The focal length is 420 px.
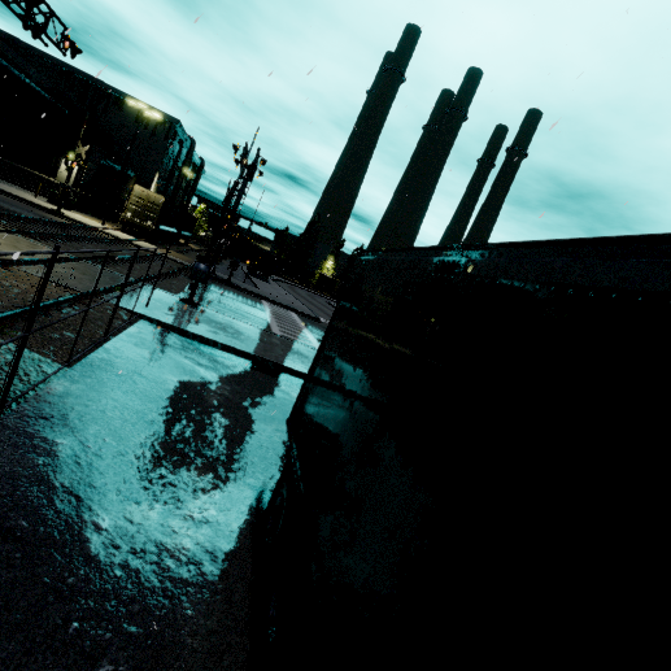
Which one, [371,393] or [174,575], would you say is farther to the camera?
[174,575]

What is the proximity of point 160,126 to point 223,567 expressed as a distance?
223 feet

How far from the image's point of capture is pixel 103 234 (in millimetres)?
29055

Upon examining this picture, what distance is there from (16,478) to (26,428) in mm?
1019

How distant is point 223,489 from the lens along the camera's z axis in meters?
6.12

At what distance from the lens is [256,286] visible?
41.7 metres

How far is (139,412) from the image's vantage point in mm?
6974

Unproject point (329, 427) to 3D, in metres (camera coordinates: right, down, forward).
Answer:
(-0.07, 0.98, 4.38)

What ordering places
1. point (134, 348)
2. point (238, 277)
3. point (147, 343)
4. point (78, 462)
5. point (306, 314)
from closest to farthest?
point (78, 462)
point (134, 348)
point (147, 343)
point (306, 314)
point (238, 277)

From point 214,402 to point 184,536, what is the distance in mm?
4423

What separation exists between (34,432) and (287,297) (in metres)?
37.9

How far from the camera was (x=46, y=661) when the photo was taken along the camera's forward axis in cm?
303

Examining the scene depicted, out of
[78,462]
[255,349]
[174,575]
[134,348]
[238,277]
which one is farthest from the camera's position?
[238,277]

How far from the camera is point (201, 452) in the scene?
22.7 ft

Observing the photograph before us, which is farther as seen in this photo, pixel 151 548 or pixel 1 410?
pixel 1 410

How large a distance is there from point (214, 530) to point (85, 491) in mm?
1554

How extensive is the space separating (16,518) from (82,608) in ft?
3.37

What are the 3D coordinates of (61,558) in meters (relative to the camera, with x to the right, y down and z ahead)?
(-2.48, 2.02, 3.79)

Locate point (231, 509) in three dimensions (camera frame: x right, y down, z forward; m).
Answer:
(-1.44, 2.41, 5.75)

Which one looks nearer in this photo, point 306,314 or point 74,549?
point 74,549

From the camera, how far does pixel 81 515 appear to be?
171 inches

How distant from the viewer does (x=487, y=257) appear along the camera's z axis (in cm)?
274

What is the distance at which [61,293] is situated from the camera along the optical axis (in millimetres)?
10720
